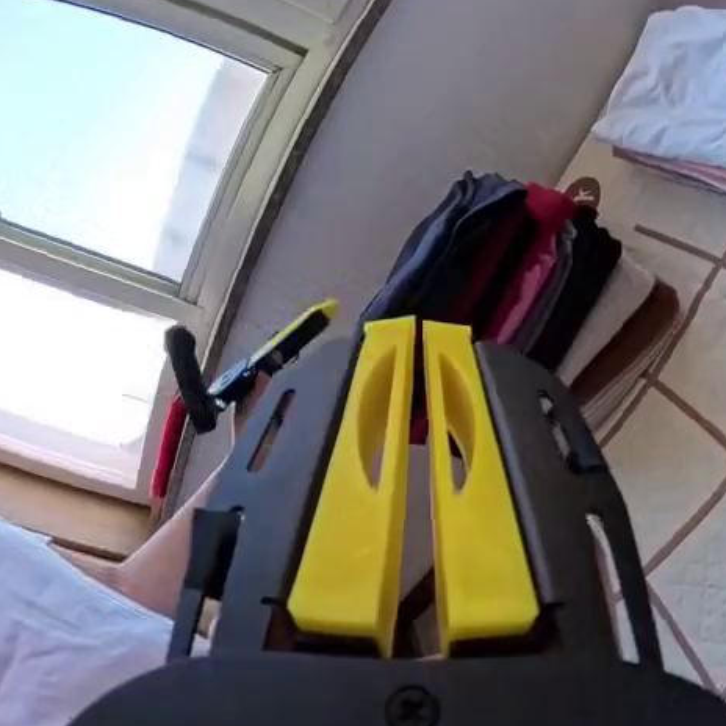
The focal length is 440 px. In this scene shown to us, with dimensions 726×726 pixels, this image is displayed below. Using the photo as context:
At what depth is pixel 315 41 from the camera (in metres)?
0.756

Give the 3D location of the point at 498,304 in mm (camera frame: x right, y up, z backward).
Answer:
(145, 65, -458)

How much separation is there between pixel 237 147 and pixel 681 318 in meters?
0.891

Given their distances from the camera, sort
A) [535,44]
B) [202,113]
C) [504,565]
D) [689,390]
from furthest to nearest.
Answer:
[202,113] → [535,44] → [689,390] → [504,565]

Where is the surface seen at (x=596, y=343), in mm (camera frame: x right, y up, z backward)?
(280, 26, -480)

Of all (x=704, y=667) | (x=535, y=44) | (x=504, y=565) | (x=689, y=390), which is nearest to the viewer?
(x=504, y=565)

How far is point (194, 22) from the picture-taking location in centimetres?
70.6

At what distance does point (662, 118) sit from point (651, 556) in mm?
576

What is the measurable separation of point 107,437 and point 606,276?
4.528 ft

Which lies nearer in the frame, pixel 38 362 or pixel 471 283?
pixel 471 283

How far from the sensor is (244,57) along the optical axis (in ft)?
2.514

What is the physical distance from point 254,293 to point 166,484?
1.896ft

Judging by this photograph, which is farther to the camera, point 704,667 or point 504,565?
point 704,667

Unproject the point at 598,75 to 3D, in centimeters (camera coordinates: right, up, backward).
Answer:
(44.9, 58.6, -69.3)

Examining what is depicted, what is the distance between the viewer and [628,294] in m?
0.454

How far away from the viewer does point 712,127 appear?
386mm

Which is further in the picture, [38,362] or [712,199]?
[38,362]

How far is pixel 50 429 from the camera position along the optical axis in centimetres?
122.7

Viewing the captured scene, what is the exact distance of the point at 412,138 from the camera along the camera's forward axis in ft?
2.387

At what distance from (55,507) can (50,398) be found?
0.325 meters

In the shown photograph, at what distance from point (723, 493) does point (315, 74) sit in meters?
0.973

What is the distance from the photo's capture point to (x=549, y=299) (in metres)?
0.456

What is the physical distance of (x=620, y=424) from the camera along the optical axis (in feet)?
1.693
